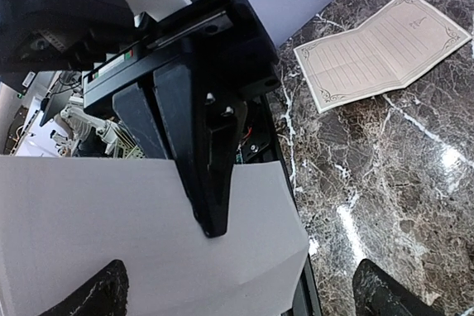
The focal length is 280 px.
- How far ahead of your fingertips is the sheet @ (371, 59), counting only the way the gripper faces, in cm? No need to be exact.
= 35
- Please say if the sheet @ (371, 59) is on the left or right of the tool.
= right
